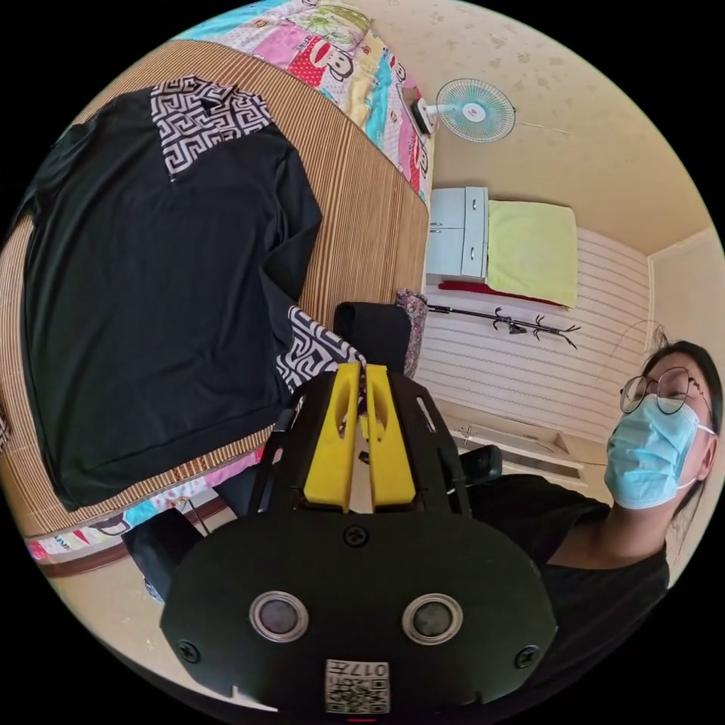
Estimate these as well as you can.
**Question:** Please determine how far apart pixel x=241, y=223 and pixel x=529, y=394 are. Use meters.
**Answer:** About 2.825 meters apart.

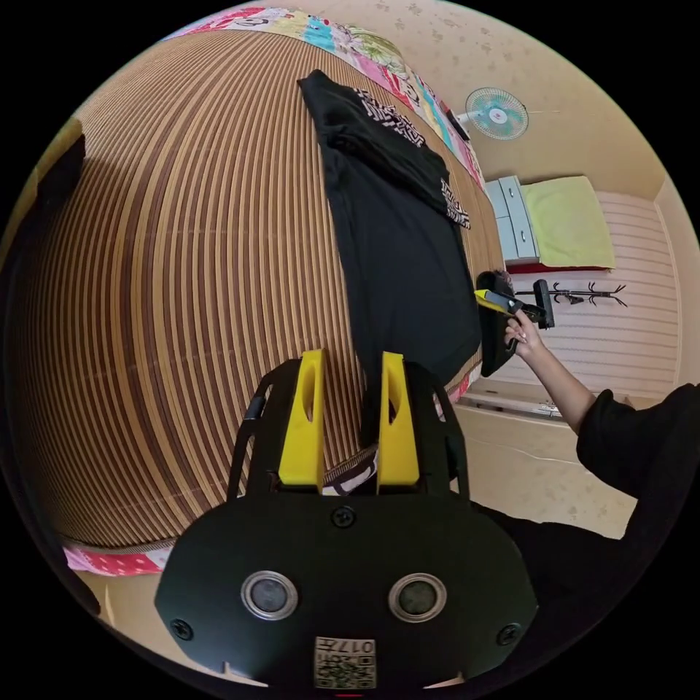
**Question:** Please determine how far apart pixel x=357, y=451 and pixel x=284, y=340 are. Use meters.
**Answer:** About 0.160 meters apart.

